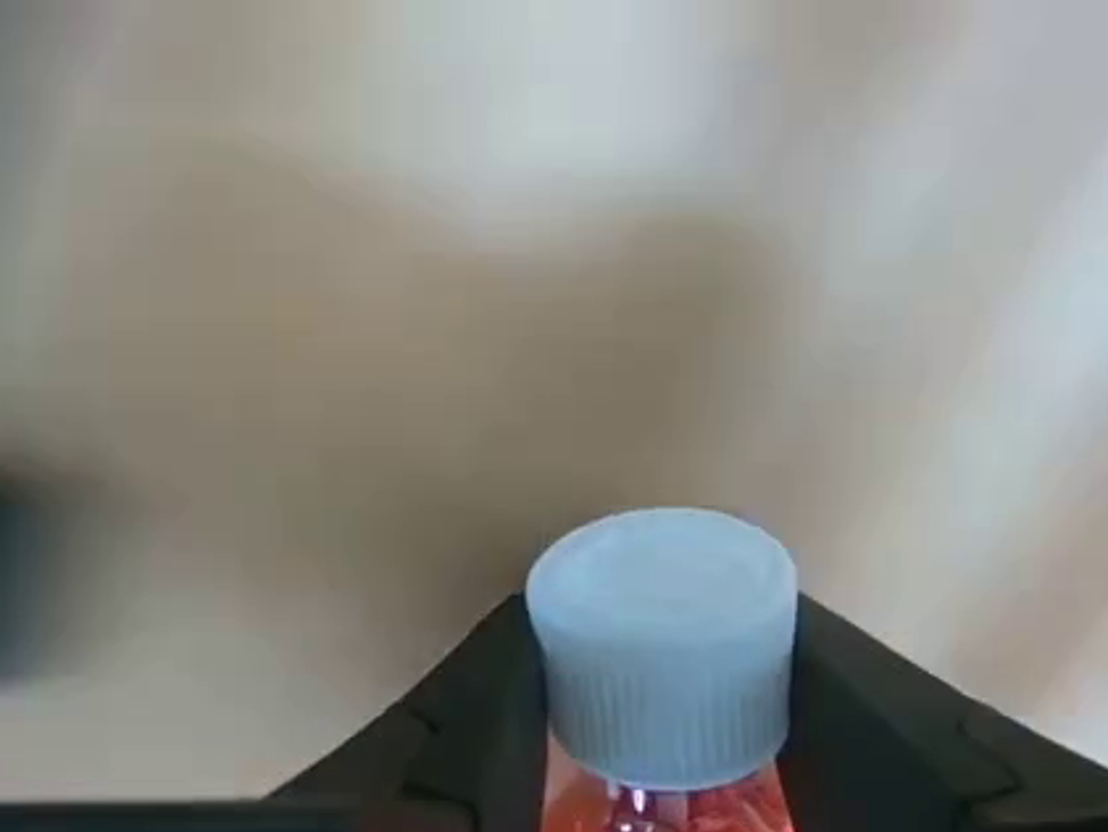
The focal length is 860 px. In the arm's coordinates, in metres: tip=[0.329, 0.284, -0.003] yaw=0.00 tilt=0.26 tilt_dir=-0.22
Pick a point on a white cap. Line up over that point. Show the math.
White cap: at (664, 633)
Spot straight below the gripper: (656, 622)
Gap right in the picture ≈ -0.006 m
Gap up in the picture ≈ 0.012 m
Picture right, in the arm's axes = (cos(yaw), sin(yaw)) = (cos(0.00), sin(0.00)) = (1.000, 0.000)
Picture up, in the arm's axes = (-sin(yaw), cos(yaw)) = (0.000, 1.000)
Move = gap right × picture right + gap up × picture up = -0.006 × (1.000, 0.000) + 0.012 × (0.000, 1.000) = (-0.006, 0.012) m
Target = tip + move = (0.329, 0.284) + (-0.006, 0.012) = (0.323, 0.296) m
Length of the move = √((-0.006)² + 0.012²) = 0.013 m
Lined up to begin with (within 0.02 m)? 0.013 < 0.02, so yes
